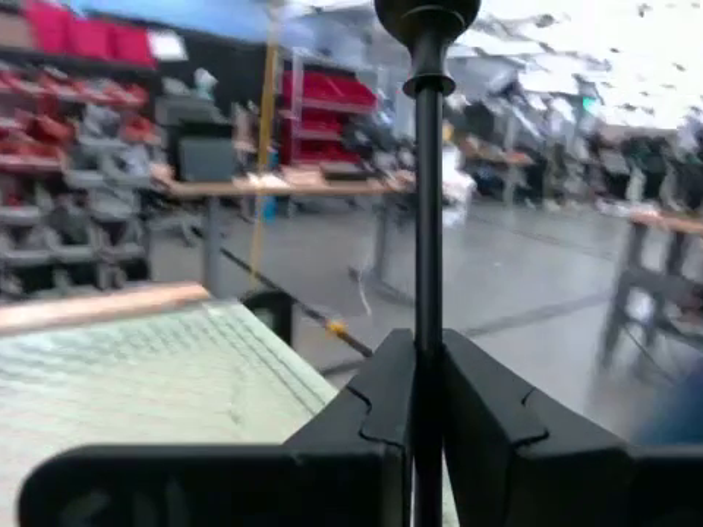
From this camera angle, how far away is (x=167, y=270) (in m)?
3.06

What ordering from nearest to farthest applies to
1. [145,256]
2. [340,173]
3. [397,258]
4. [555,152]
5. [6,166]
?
1. [6,166]
2. [145,256]
3. [340,173]
4. [397,258]
5. [555,152]

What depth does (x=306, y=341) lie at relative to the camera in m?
2.42

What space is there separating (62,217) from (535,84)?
4594 mm

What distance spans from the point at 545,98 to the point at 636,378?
11.664ft

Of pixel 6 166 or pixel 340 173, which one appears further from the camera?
pixel 340 173

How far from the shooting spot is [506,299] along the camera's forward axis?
10.340ft

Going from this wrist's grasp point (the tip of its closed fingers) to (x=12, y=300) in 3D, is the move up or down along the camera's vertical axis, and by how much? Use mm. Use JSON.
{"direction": "down", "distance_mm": 125}

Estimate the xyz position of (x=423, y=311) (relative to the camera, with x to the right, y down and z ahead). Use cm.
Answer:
(1.5, 1.0, 9.6)

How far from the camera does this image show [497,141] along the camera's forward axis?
5.21 metres

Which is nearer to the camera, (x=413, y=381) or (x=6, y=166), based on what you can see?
(x=413, y=381)

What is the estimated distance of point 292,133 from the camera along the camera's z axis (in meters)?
3.94

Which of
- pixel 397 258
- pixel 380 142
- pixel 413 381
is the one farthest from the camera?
pixel 380 142

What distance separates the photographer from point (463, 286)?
11.068 feet

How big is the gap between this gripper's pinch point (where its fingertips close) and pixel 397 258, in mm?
3492

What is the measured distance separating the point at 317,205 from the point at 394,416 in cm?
521.6

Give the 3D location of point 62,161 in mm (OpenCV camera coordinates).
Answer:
(-1098, -387, 1846)

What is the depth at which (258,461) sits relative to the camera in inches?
1.37

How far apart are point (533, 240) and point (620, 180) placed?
3.659 ft

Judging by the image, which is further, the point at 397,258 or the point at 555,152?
the point at 555,152

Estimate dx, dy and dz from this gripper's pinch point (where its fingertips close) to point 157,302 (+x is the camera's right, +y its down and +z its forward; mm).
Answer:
(-276, 33, 540)

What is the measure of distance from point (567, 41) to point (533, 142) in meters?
1.02

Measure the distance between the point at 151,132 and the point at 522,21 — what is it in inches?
167.76

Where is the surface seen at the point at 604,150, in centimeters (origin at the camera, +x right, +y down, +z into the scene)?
(262.0, -117.6, 475.5)

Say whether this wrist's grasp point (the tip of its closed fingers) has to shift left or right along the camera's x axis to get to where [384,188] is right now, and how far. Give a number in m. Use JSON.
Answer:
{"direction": "right", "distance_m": 0.174}

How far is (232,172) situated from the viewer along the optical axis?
6.975 feet

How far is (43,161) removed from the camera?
5.932 feet
